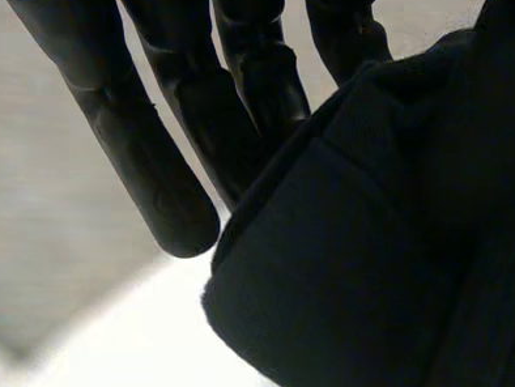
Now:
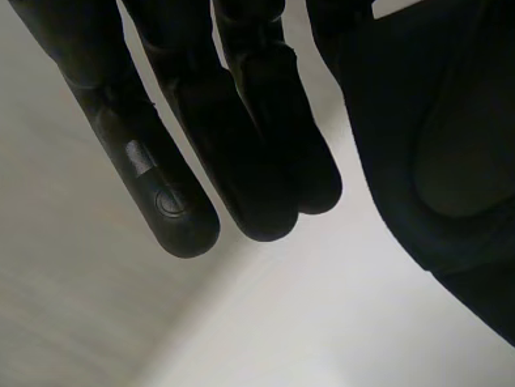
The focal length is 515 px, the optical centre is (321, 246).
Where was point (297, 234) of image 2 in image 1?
hidden
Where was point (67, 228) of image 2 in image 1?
[44, 88]
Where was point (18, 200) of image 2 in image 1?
out of view
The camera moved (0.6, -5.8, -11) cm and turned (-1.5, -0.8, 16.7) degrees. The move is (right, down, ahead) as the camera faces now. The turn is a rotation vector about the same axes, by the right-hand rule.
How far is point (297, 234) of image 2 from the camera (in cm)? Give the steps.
Same point in image 1: hidden, so can't triangulate
Depth: about 58.9 cm
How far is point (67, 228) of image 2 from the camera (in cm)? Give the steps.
Same point in image 1: (44, 88)
Lens distortion: small
Corrected for the turn = (44, 88) rotated by (1.5, 0.8, -16.7) degrees = (16, 160)
Parallax in y = 160 - 228 = -68 px
Pixels from centre = 160 - 246 = -86 px
Depth = (focal length * move down - pixels from centre * move ahead) / parallax = (515 * (-5.8) - (-86) * (-11)) / (-68) = (-2987 - 946) / (-68) = -3933 / (-68) = 57.8 cm
